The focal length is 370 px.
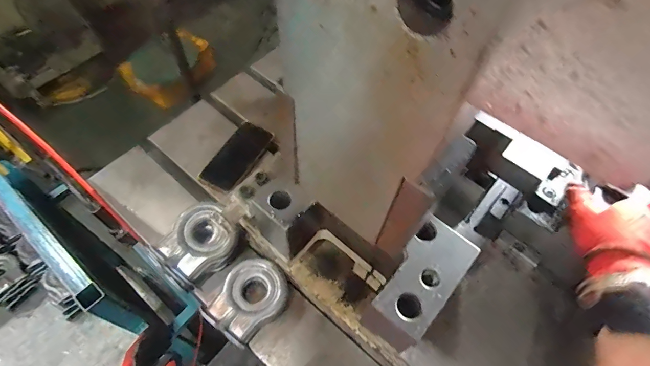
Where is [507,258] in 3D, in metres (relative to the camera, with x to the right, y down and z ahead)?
(0.253, 0.105, 0.511)

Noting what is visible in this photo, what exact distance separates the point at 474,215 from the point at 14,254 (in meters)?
1.099

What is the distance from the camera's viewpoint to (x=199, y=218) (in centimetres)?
58.4

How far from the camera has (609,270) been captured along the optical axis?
1.011 feet

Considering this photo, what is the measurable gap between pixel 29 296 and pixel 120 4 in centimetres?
157.0

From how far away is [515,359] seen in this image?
1.475 ft

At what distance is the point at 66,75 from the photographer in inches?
78.51

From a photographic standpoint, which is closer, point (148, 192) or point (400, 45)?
point (400, 45)

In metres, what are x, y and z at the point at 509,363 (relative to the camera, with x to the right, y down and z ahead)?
(0.224, 0.219, 0.448)

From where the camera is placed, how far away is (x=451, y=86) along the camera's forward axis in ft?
0.449

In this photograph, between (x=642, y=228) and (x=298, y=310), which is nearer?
(x=642, y=228)

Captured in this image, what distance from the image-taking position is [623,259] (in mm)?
308

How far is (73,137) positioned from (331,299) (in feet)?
6.998

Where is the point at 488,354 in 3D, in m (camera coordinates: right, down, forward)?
(0.201, 0.211, 0.452)

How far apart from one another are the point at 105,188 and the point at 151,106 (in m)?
1.865

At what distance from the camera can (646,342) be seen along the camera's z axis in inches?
10.70

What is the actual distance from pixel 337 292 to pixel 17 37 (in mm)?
2178

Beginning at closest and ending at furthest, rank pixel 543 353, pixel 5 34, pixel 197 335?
1. pixel 543 353
2. pixel 197 335
3. pixel 5 34

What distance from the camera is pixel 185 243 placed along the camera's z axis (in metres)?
0.563

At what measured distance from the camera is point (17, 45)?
1.837m

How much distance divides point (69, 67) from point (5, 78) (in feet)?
1.015

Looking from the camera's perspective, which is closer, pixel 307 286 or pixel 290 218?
pixel 290 218

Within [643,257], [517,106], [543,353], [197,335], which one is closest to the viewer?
[517,106]
